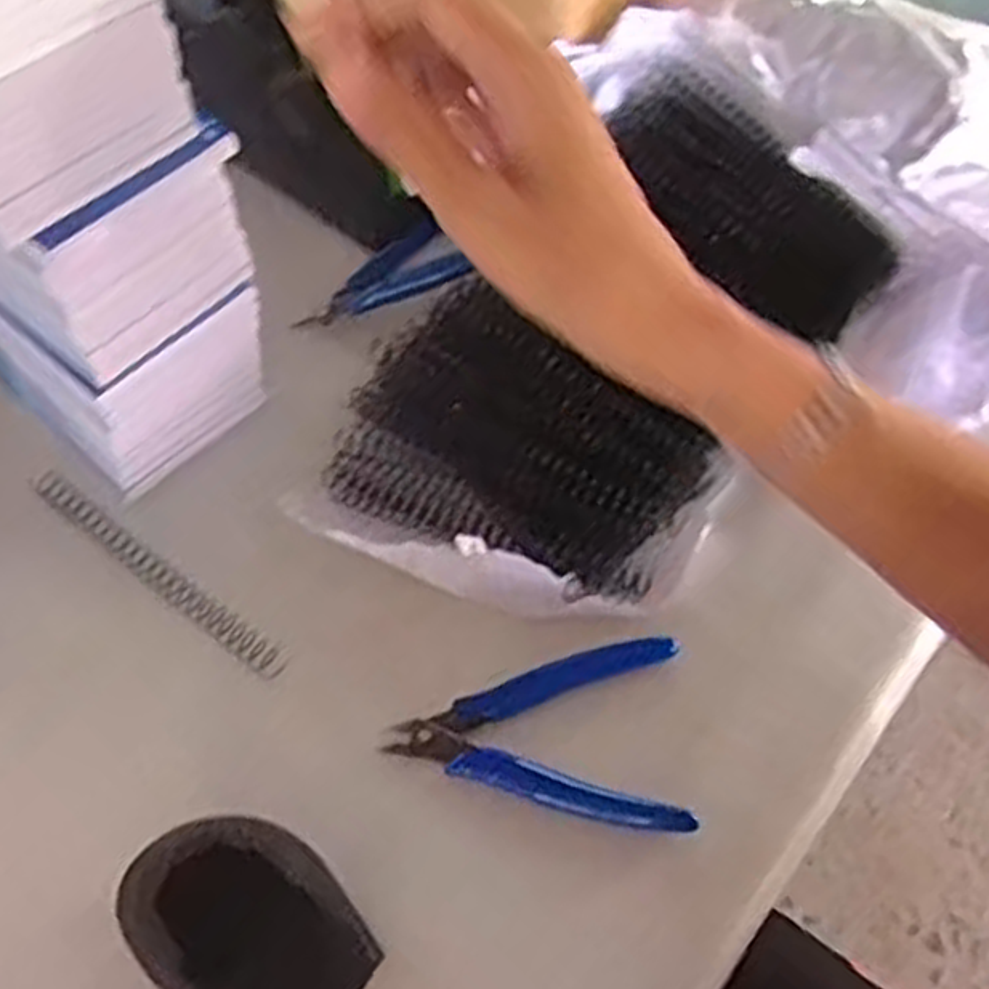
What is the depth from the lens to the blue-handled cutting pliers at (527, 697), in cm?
46.3
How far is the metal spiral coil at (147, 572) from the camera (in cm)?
50.2
